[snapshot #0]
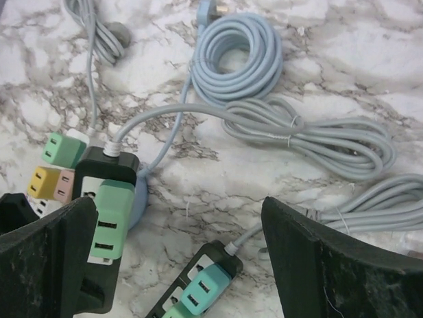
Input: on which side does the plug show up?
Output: left
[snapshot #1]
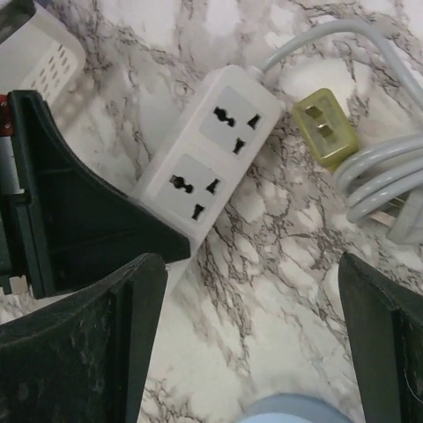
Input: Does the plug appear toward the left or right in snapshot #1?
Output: right
